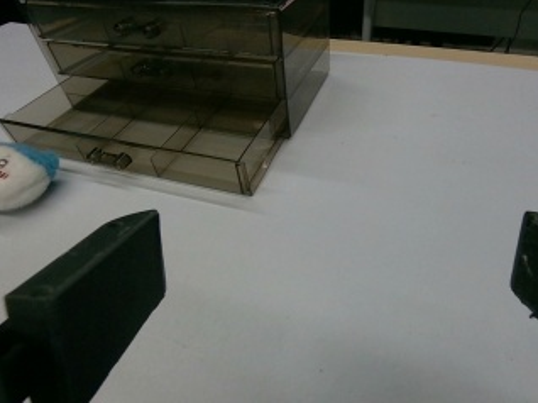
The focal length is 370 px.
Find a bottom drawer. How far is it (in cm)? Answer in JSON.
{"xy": [186, 136], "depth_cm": 31.8}
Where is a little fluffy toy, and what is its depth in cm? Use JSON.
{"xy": [2, 178], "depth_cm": 24.1}
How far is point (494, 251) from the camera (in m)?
0.220
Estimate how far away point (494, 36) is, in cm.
148.7
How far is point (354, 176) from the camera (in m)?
0.275
